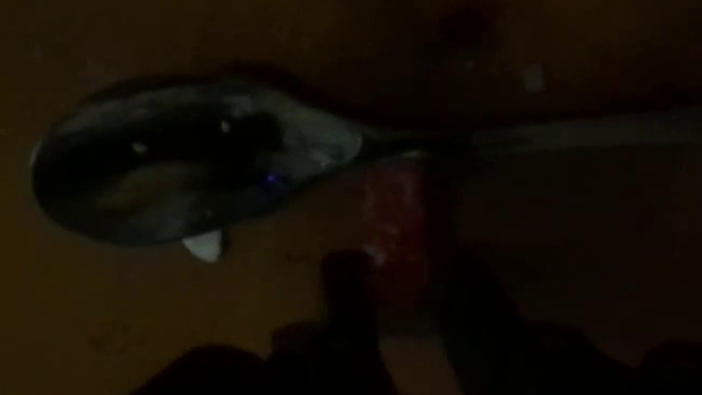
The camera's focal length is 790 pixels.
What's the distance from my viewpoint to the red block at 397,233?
Maybe 15.9 cm.

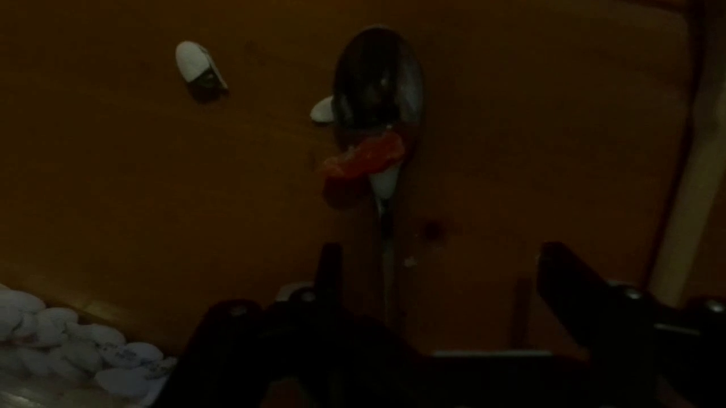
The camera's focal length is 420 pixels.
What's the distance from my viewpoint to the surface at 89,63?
Maybe 15.5 cm.

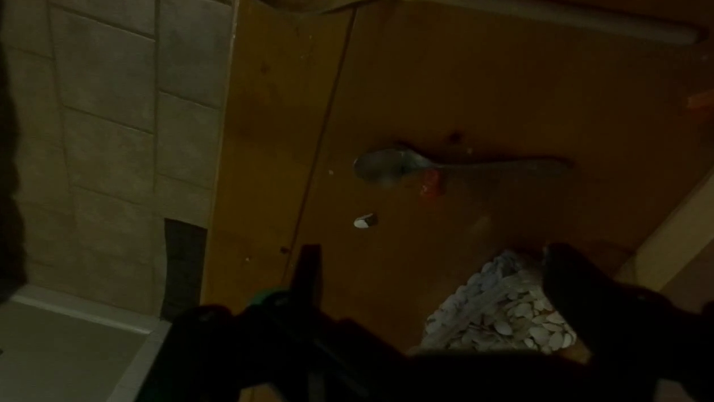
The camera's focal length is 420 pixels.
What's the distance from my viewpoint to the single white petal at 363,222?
Maybe 39.1 cm.

